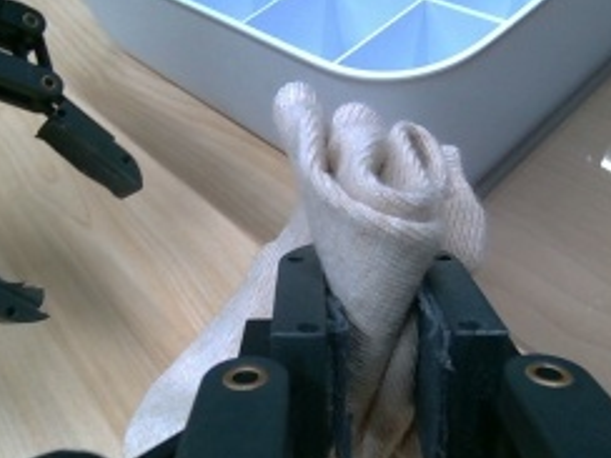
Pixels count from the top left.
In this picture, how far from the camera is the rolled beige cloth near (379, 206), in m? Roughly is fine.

Maybe 0.08 m.

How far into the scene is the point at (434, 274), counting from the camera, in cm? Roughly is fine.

It's about 9 cm away.

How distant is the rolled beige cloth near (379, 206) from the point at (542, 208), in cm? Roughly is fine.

I get 17 cm.

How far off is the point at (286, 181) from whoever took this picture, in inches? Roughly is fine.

11 in.

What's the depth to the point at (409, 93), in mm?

176 mm, roughly.

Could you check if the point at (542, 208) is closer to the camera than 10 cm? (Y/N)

N

